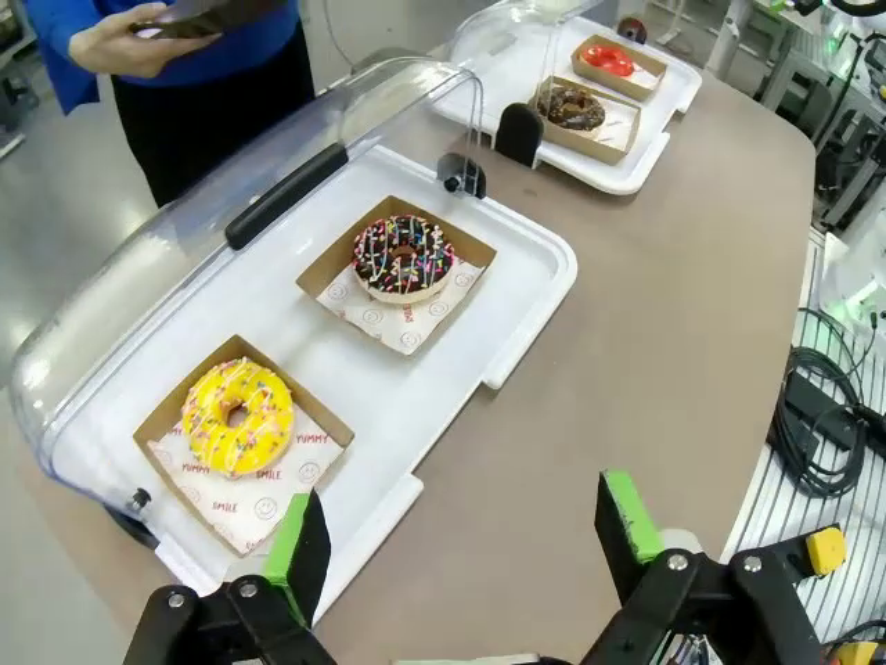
Does a 7 cm opening suffice to grasp the sprinkled chocolate donut at column 404, row 256 across its width? (yes/no)
No
What depth would a depth sensor at the camera report for the cardboard tray at column 164, row 416?
It's roughly 37.3 cm from the lens.
How much distance separates the camera from the yellow sprinkled donut at column 236, row 450?
About 35.2 cm.
